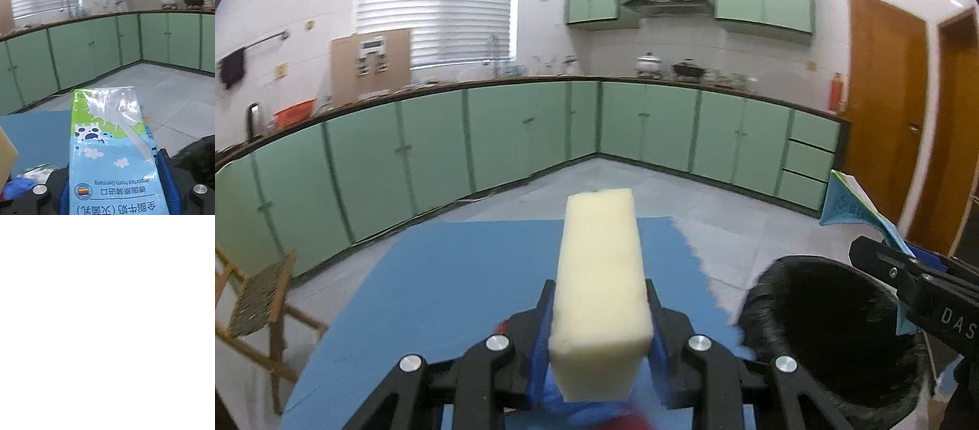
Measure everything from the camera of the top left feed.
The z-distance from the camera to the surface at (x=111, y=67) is 236.4 centimetres.
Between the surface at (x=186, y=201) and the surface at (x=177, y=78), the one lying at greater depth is the surface at (x=177, y=78).
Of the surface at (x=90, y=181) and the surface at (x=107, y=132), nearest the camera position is the surface at (x=90, y=181).
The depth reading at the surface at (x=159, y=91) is 181.4 centimetres.
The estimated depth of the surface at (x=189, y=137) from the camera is 115.6 centimetres.
